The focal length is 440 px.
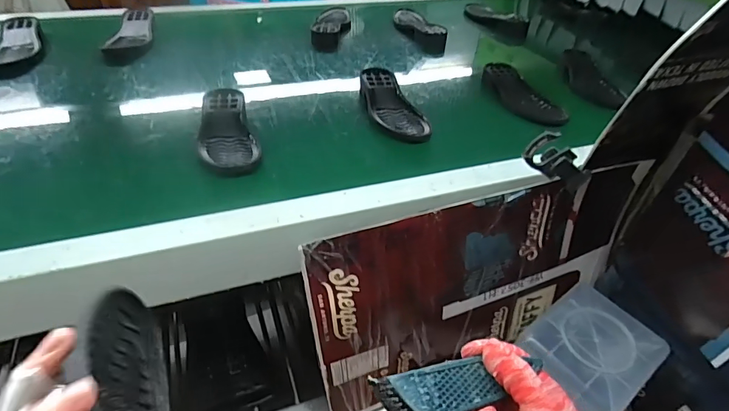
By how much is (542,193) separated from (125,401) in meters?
0.488

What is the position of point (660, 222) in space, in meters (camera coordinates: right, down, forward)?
(0.387, 0.022, 0.573)

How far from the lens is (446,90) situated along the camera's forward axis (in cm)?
78.1

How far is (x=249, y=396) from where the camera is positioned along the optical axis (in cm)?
67.3

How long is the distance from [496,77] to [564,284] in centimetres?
37.9

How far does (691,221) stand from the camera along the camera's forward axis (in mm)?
520

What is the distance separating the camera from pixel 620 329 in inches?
21.83

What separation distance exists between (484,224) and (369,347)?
217 mm

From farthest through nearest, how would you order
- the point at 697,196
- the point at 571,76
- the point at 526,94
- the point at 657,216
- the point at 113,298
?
1. the point at 571,76
2. the point at 526,94
3. the point at 657,216
4. the point at 697,196
5. the point at 113,298

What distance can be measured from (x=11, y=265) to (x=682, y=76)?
0.690 meters

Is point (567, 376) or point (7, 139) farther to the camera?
point (7, 139)

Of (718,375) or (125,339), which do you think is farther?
(718,375)

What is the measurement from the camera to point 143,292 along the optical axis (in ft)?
1.499

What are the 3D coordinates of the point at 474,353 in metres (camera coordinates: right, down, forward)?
(0.085, 0.114, 0.338)

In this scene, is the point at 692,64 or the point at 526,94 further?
the point at 526,94

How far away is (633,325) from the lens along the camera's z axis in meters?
0.556

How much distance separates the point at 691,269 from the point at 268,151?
554 mm

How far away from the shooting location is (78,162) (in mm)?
550

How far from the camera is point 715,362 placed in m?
0.517

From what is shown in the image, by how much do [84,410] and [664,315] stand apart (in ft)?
2.207

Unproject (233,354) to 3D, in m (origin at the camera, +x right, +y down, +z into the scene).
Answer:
(-0.210, 0.239, 0.703)

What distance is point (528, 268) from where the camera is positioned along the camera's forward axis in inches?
24.40

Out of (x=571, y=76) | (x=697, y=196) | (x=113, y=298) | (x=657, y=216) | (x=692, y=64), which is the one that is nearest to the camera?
(x=113, y=298)
